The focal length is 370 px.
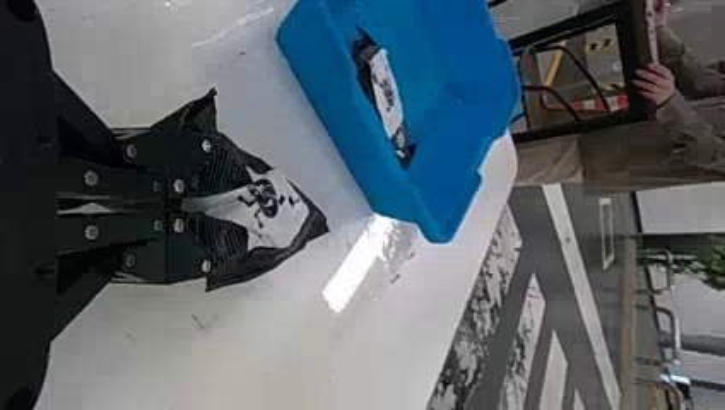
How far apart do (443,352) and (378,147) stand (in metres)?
0.286

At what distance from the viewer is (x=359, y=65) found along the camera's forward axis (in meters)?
0.300

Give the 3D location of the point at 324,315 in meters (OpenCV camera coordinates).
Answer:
(-0.037, 0.093, 0.306)

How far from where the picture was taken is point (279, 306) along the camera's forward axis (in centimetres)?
27.4

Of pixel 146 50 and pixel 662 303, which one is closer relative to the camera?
pixel 146 50

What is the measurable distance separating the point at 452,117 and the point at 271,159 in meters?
0.291

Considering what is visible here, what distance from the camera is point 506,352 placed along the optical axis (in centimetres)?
245.6

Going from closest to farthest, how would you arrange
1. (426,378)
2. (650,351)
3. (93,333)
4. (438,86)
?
1. (93,333)
2. (426,378)
3. (438,86)
4. (650,351)

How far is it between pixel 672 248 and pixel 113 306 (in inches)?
393.18

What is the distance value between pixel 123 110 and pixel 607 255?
695.8cm

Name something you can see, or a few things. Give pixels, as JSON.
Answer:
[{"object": "held packet", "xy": [286, 212]}]

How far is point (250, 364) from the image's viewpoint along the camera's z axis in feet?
0.827

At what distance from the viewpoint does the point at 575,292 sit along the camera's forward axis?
4.027 metres

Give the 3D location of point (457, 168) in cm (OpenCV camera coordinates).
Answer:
(9.4, -3.7, 39.4)

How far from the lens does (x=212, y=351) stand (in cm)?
23.3

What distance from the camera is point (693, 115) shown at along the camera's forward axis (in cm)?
101.4

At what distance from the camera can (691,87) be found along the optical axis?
129.3 cm

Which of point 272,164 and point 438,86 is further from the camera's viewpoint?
point 438,86
